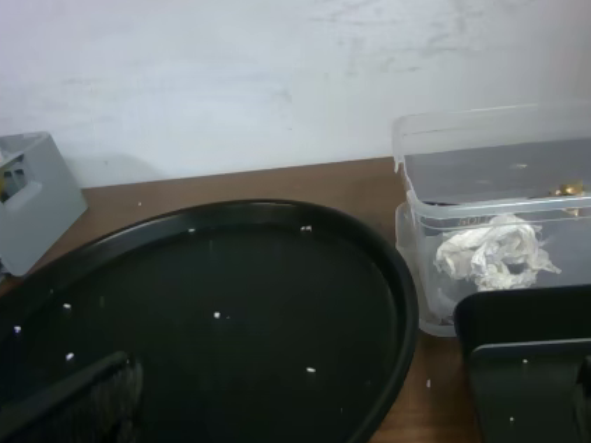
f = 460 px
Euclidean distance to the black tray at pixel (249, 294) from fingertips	30.8 centimeters.
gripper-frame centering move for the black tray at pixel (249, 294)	Left by 9.2 centimeters, down by 15.4 centimeters.
